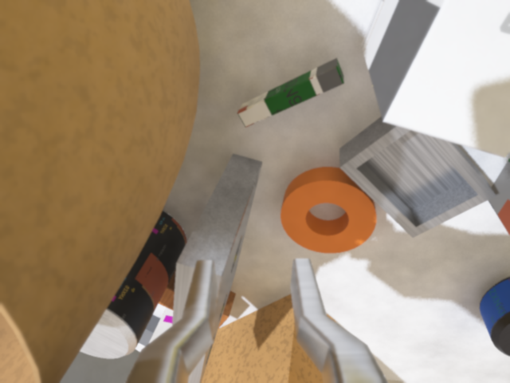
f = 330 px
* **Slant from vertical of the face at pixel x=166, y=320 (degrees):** 0
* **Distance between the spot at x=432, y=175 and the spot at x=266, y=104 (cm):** 12
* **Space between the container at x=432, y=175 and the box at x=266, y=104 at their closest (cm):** 4
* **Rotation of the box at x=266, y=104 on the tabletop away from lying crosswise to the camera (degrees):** 29
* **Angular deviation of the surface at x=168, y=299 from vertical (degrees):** 90
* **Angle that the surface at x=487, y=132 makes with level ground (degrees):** 0
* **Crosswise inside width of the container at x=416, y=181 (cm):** 4
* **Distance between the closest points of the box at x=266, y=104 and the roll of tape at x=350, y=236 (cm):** 6
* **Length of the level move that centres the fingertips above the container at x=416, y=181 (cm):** 8
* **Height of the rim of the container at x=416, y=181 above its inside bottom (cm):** 2
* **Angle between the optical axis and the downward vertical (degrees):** 37
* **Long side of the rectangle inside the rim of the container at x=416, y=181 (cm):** 6
